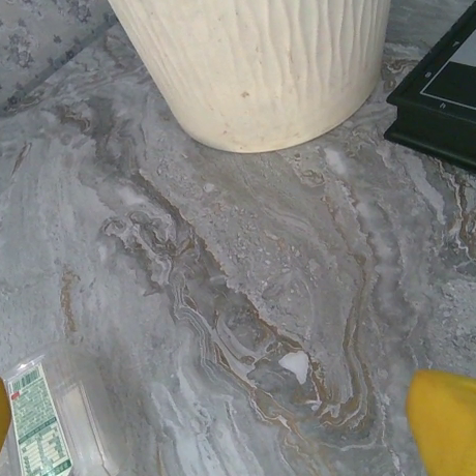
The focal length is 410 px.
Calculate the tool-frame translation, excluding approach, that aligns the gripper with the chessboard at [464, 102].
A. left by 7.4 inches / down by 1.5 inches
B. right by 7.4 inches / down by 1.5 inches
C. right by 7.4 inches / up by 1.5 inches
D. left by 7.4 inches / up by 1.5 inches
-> C
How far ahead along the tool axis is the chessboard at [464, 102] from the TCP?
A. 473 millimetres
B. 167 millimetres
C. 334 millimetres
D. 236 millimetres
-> D
